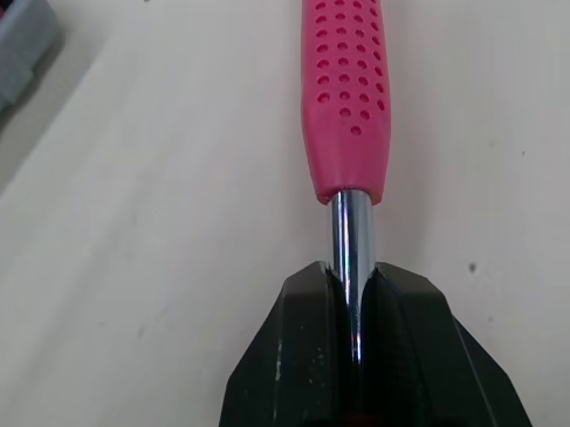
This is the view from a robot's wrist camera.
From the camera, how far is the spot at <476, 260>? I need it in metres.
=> 0.121 metres
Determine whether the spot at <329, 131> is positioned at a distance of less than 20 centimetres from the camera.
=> Yes
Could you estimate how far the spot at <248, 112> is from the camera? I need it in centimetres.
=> 14.8 centimetres
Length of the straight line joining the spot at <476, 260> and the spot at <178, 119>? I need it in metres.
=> 0.100 metres
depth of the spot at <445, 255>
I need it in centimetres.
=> 12.2 centimetres
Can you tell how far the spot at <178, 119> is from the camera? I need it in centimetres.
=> 15.0 centimetres
